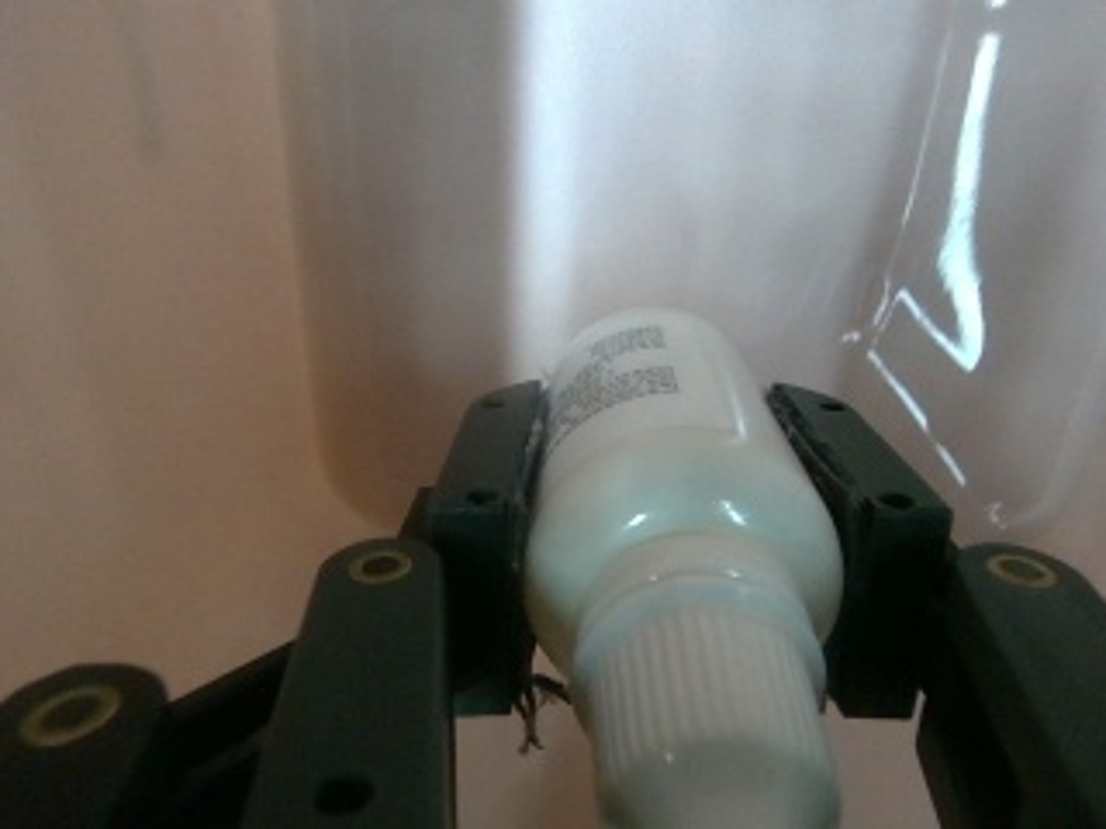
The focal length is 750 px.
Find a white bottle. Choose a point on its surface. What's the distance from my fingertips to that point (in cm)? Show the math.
Where the fingertips would meet: at (638, 457), depth ≈ 11.2 cm
White bottle: at (686, 544), depth ≈ 6.9 cm
Ahead = object depth - fingertip depth = 6.9 - 11.2 = -4.3 cm
Right of the fingertips ≈ 0.1 cm
Down from the fingertips ≈ 0.5 cm
Total distance = sqrt(ahead^2 + right^2 + down^2) = sqrt((-4.3)^2 + 0.1^2 + 0.5^2) = 4.3 cm
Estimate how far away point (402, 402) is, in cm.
13.9
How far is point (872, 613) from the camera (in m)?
0.076
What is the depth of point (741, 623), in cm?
6.3
